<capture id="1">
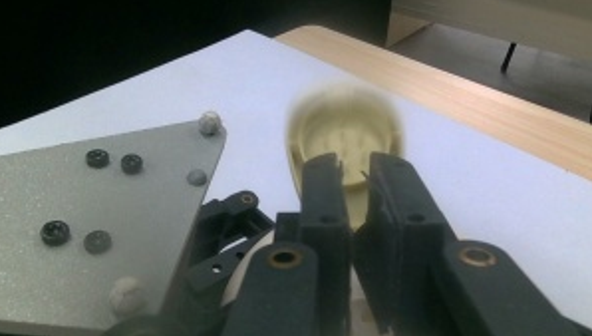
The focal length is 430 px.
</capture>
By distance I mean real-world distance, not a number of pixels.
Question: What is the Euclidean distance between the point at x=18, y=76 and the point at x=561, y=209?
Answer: ~0.917 m.

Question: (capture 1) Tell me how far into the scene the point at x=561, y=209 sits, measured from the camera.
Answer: ~0.275 m.

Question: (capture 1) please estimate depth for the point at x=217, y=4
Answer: ~1.073 m.

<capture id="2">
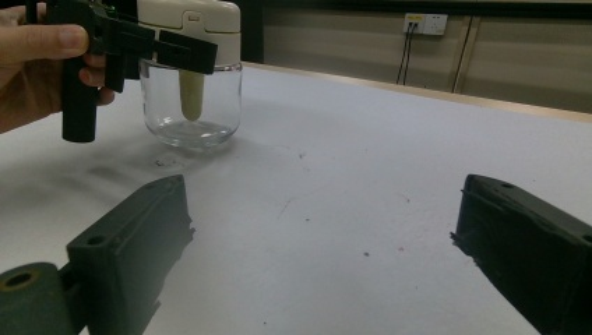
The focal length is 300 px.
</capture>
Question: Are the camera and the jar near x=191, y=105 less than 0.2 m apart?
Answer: No.

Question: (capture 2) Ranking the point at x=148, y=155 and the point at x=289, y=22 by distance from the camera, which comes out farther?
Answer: The point at x=289, y=22.

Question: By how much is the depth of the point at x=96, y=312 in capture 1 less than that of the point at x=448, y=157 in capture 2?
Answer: 0.210 m.

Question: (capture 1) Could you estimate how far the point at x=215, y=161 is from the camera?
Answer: ~0.102 m.

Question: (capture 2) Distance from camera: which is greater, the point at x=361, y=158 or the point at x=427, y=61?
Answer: The point at x=427, y=61.

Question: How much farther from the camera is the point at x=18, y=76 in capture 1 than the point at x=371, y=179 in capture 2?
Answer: 0.586 m.

